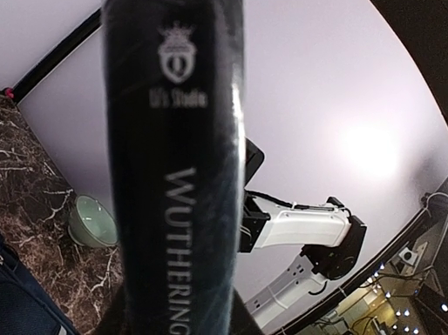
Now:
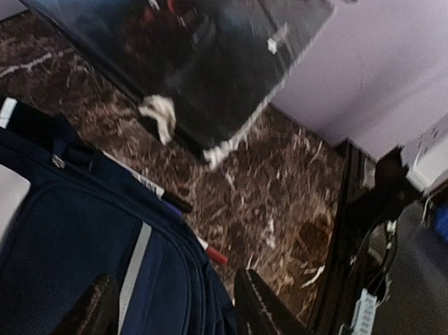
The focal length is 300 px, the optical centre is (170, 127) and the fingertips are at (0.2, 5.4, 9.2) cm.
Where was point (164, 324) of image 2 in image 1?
out of view
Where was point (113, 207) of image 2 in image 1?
[45, 311]
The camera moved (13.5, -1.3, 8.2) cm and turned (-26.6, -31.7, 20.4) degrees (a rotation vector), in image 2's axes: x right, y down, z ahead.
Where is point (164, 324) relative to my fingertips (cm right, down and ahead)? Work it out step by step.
In image 1: out of view, so can't triangulate
Estimated depth ≈ 20.9 cm
Right of the camera ≈ -0.5 cm
Down from the camera ≈ 16.3 cm
Offset = (right, down, depth) - fingertips = (-0.5, 16.3, 20.9) - (0.2, 5.4, 9.2) = (-0.7, 10.9, 11.7) cm
Would closing now pinch that exact spot? no
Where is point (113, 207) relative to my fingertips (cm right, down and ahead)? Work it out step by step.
In image 1: (45, 311)
Lens distortion: too large to triangulate
Estimated depth ≈ 25.4 cm
Right of the camera ≈ -5.0 cm
Down from the camera ≈ 7.1 cm
Offset = (right, down, depth) - fingertips = (-5.0, 7.1, 25.4) - (0.2, 5.4, 9.2) = (-5.2, 1.7, 16.2) cm
Would closing now pinch that exact spot? no
